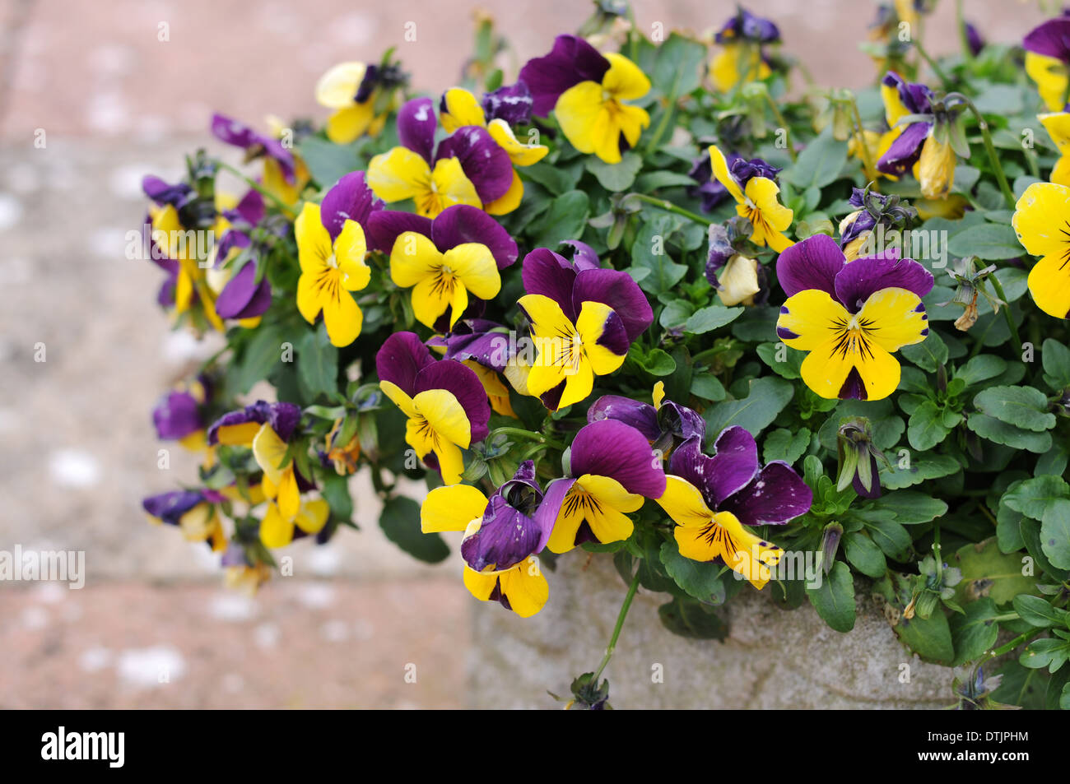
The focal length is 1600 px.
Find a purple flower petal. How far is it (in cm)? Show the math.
Location: (880, 278)
Endpoints: (835, 285), (930, 271)
Size in pixels = √((930 − 835)² + (285 − 271)²) = 96 px
Physical size ≈ 2.4 cm
Depth = focal length × physical size ÷ size in pixels = 1600 × 2.4 ÷ 96 = 40.0 cm
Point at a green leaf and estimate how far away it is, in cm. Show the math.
Location: (750, 408)
Endpoints: (706, 428), (793, 387)
Size in pixels = √((793 − 706)² + (428 − 387)²) = 96 px
Physical size ≈ 2.6 cm
Depth = focal length × physical size ÷ size in pixels = 1600 × 2.6 ÷ 96 = 43.3 cm
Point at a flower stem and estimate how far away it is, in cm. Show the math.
Location: (617, 627)
Endpoints: (595, 687), (638, 569)
Size in pixels = √((638 − 595)² + (687 − 569)²) = 126 px
Physical size ≈ 3.4 cm
Depth = focal length × physical size ÷ size in pixels = 1600 × 3.4 ÷ 126 = 43.2 cm
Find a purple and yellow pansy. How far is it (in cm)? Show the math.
Location: (335, 257)
Endpoints: (331, 340), (341, 178)
Size in pixels = √((341 − 331)² + (340 − 178)²) = 162 px
Physical size ≈ 4.5 cm
Depth = focal length × physical size ÷ size in pixels = 1600 × 4.5 ÷ 162 = 44.4 cm
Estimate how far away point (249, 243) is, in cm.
49.0
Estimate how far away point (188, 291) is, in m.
0.505
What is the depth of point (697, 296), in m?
0.452
